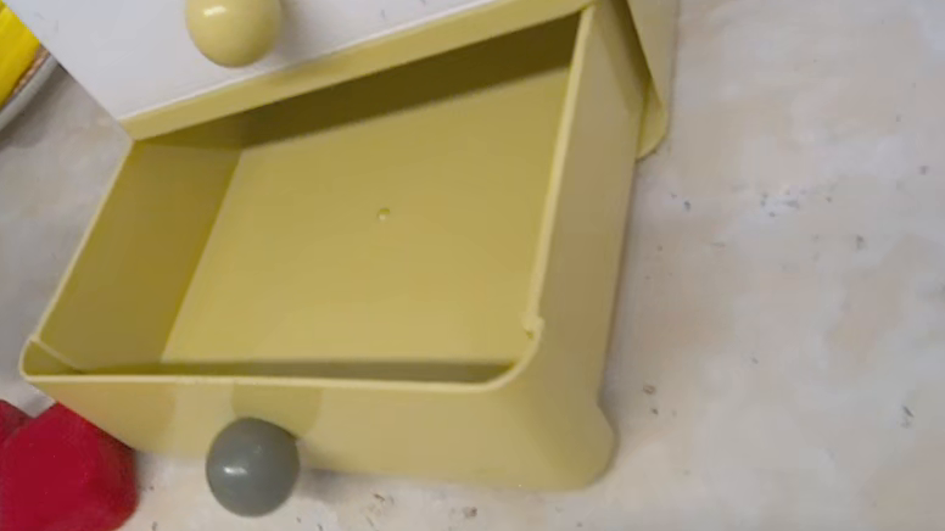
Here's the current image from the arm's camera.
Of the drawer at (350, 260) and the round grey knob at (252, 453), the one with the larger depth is the drawer.
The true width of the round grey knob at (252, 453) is 0.027 m.
